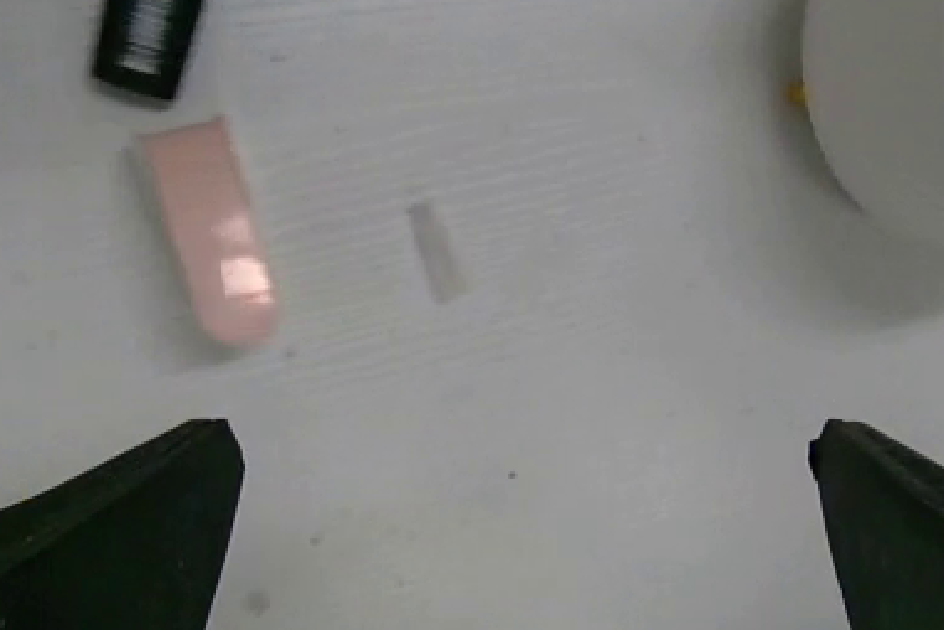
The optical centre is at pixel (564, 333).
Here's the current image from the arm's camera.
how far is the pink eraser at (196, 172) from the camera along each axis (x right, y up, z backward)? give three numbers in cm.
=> (-10.0, 4.4, -26.3)
